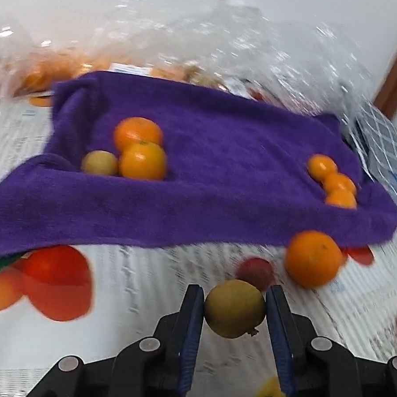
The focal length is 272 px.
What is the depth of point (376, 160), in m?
0.389
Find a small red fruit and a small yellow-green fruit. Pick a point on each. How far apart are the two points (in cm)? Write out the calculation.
Small red fruit: at (254, 272), depth ≈ 15.9 cm
Small yellow-green fruit: at (234, 309), depth ≈ 10.9 cm
Difference across the image ≈ 1.3 cm
Depth difference = 15.9 − 10.9 = 5.0 cm
Total distance = √(difference across the image² + depth difference²) = √(1.3² + 5.0²) = 5.2 cm
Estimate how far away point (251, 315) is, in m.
0.110
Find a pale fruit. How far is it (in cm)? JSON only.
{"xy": [99, 163], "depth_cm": 16.8}
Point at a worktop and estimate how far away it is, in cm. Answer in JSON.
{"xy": [159, 271], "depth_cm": 15.7}
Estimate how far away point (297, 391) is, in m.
0.065
